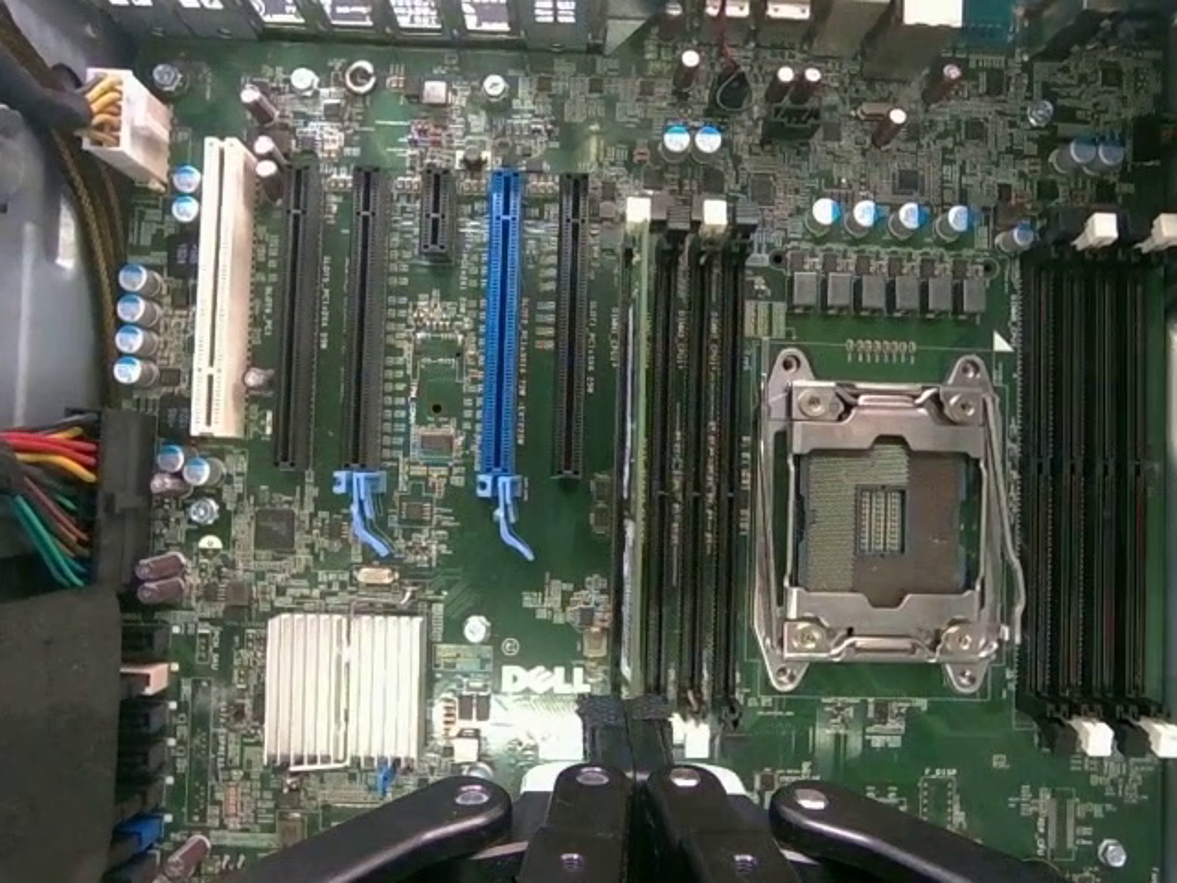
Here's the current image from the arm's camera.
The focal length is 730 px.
Prompt: If a robot asked for the item further left, in the camera's view, chose wrongly, which did it take, the heatsink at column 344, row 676 or the CPU socket?
1) the CPU socket
2) the heatsink
Response: 1) the CPU socket

Prompt: Suppose the camera were aimed squarely at the CPU socket. Which way, left or right, should it pan to center the heatsink?
1) left
2) right
Response: 1) left

